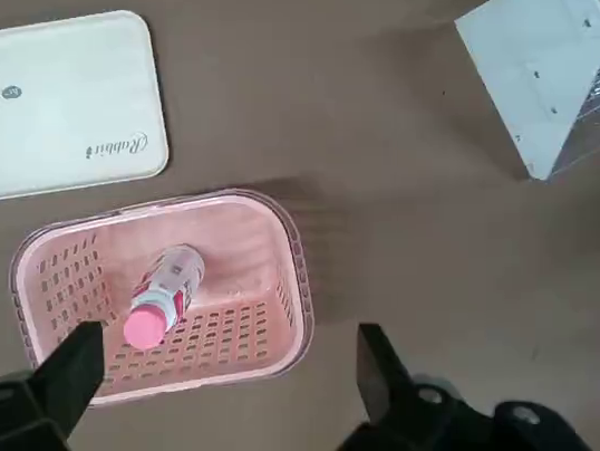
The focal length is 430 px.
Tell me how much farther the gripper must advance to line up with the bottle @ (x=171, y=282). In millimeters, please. 302 mm or so.
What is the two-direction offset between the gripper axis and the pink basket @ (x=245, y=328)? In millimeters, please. You'd move 11 mm to the left and 169 mm down.
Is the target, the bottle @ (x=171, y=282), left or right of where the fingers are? I'd say left.
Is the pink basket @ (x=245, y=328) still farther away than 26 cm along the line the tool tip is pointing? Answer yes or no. Yes.
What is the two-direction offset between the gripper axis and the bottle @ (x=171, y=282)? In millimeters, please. The sideways and vertical offset from the gripper's axis to the bottle @ (x=171, y=282) is 89 mm to the left and 90 mm down.
